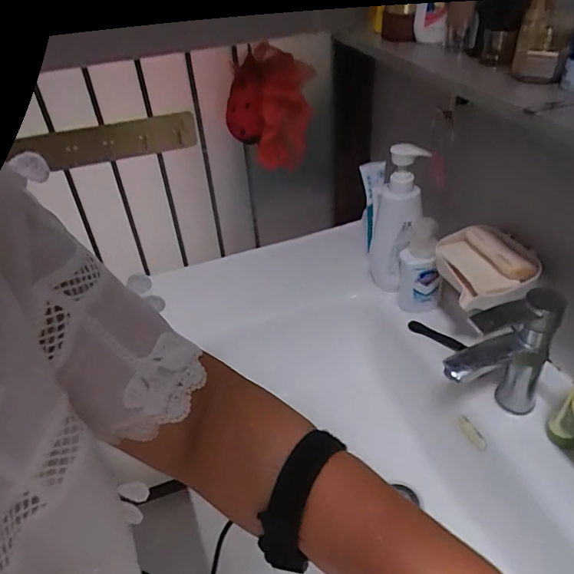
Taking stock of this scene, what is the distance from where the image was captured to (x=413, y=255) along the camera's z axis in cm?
73.6

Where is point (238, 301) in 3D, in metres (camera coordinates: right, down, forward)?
(-0.091, 0.027, 0.904)

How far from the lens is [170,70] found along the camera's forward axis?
0.754 metres

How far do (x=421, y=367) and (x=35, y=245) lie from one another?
2.018 ft

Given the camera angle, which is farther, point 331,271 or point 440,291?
point 331,271

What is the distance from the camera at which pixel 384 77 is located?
0.674 meters

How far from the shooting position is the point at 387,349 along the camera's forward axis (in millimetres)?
789

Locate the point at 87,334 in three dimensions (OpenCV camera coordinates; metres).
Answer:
(-0.106, 0.026, 0.258)

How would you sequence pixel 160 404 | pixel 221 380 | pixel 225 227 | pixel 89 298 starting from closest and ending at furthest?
pixel 89 298 → pixel 160 404 → pixel 221 380 → pixel 225 227

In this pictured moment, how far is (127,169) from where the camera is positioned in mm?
846

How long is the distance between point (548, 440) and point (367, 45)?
0.553 meters

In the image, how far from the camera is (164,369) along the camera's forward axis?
286 millimetres

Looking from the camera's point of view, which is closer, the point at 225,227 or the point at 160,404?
the point at 160,404

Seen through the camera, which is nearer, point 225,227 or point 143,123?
point 143,123

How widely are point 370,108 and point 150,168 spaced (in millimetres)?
384

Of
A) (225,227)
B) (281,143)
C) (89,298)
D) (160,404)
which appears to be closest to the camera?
(89,298)

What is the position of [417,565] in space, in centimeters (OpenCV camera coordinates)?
(7.0, 15.0, 26.0)

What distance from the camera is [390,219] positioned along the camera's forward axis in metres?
0.743

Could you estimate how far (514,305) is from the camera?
1.764 feet

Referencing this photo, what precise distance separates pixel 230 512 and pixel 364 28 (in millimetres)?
590

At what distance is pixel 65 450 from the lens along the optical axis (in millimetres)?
233

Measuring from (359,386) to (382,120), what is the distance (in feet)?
1.427

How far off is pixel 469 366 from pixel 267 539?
1.096ft
